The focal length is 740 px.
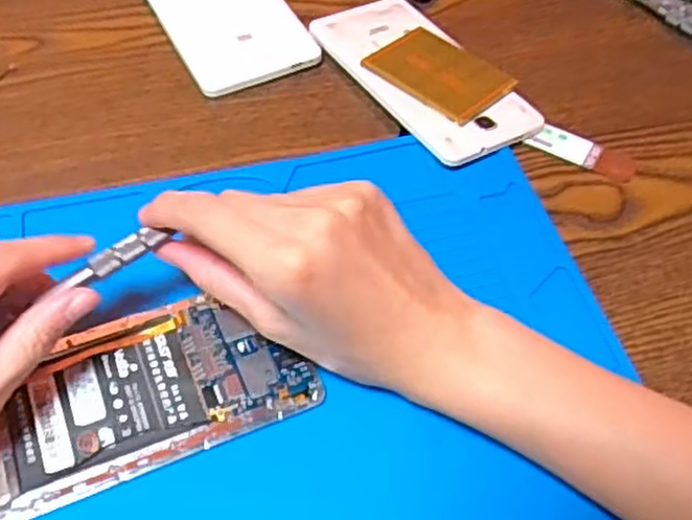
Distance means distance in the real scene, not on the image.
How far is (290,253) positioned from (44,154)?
0.204 meters

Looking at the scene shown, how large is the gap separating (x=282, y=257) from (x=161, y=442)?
95mm

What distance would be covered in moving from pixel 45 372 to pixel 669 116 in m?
0.359

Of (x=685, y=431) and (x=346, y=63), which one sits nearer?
(x=685, y=431)

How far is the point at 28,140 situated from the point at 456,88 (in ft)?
0.771

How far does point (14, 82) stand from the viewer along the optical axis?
0.425 meters

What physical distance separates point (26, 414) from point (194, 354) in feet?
0.230

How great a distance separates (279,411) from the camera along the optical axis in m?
0.301

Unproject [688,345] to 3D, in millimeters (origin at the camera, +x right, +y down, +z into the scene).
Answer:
(155, 39, 337)

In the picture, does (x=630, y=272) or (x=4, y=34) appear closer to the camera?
(x=630, y=272)

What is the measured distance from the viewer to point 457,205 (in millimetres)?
379

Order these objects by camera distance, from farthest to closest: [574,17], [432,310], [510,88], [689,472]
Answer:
1. [574,17]
2. [510,88]
3. [432,310]
4. [689,472]

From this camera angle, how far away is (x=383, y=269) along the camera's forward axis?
277 mm

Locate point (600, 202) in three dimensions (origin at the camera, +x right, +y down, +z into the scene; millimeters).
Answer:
(133, -30, 387)

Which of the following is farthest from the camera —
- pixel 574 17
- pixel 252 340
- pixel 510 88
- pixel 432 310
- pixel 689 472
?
pixel 574 17

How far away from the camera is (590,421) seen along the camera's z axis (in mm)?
268

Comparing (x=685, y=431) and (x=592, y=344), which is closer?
(x=685, y=431)

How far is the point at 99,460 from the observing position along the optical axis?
0.938 feet

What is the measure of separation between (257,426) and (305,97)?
20.8cm

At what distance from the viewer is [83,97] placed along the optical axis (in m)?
0.418

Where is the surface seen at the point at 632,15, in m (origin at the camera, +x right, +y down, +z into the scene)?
(0.189, -0.161, 0.490)

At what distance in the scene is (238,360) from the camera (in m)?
0.312

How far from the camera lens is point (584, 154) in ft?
1.336
